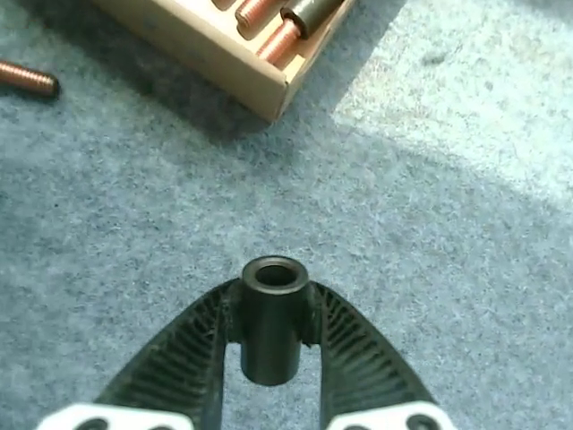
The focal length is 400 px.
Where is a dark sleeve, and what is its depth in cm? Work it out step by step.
Pixel: (270, 323)
Opposite edges: (229, 320), (319, 320)
Apparent size = 319 - 229 = 90 px
Real size: about 2.4 cm
Depth = focal length * real size / apparent size = 400 * 2.4 / 90 = 10.7 cm
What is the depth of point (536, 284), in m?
0.212
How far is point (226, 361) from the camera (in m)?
0.188
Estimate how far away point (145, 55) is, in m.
0.185
